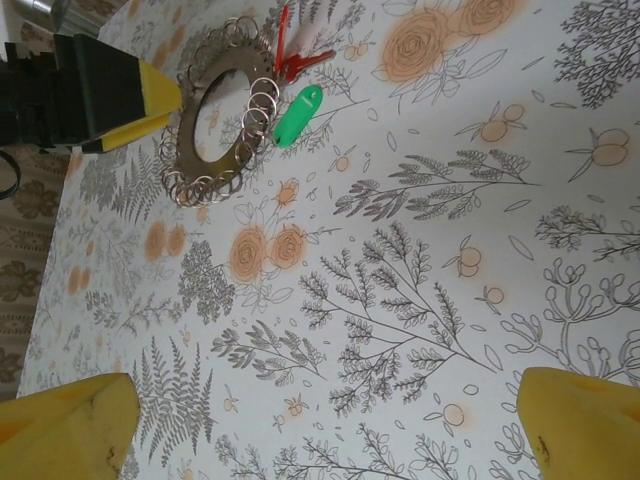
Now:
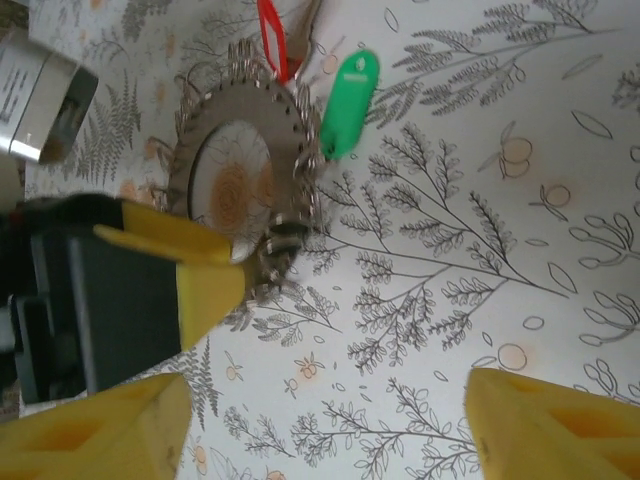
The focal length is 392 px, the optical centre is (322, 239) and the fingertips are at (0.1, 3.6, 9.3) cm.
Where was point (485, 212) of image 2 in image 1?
[444, 299]
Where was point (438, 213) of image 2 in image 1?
[410, 294]
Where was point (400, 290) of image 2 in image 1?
[376, 351]
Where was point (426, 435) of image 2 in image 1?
[384, 473]
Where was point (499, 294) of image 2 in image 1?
[448, 364]
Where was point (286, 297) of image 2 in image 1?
[284, 344]
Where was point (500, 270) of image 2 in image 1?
[451, 345]
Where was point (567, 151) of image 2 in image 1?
[504, 264]
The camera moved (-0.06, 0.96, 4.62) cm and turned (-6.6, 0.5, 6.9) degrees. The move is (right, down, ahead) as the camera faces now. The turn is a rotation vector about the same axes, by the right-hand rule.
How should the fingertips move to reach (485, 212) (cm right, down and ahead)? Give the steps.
In image 1: (444, 299)
Lens distortion: small
Without the rotation = (444, 299) rotated by (6.6, -0.5, -6.9) degrees = (443, 239)
Disparity in x = 443 − 485 = -42 px
Pixels from centre = 443 − 322 = 121 px
Depth = (focal length × move right − pixels from centre × move ahead) ÷ disparity = (392 × (-0.06) − 121 × 4.62) ÷ (-42) = (-23.52 − 559.02) ÷ (-42) = -582.54 ÷ (-42) = 13.9 cm
Right of the camera = (x − centre x) × depth ÷ focal length = (485 − 322) × 13.9 ÷ 392 = 5.8 cm
Down from the camera = (y − centre y) × depth ÷ focal length = (212 − 239) × 13.9 ÷ 392 = -1.0 cm
From the fingertips = (right, down, depth) − fingertips = (5.8, -1.0, 13.9) − (0.1, 3.6, 9.3) = (5.7, -4.6, 4.6) cm
Would the fingertips close on that exact spot? no
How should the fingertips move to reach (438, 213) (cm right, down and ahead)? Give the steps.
In image 1: (410, 294)
Lens distortion: small
Without the rotation = (410, 294) rotated by (6.6, -0.5, -6.9) degrees = (409, 238)
Disparity in x = 409 − 438 = -29 px
Pixels from centre = 409 − 322 = 87 px
Depth = (focal length × move right − pixels from centre × move ahead) ÷ disparity = (392 × (-0.06) − 87 × 4.62) ÷ (-29) = (-23.52 − 401.94) ÷ (-29) = -425.46 ÷ (-29) = 14.7 cm
Right of the camera = (x − centre x) × depth ÷ focal length = (438 − 322) × 14.7 ÷ 392 = 4.3 cm
Down from the camera = (y − centre y) × depth ÷ focal length = (213 − 239) × 14.7 ÷ 392 = -1.0 cm
From the fingertips = (right, down, depth) − fingertips = (4.3, -1.0, 14.7) − (0.1, 3.6, 9.3) = (4.2, -4.6, 5.4) cm
Would the fingertips close on that exact spot? no
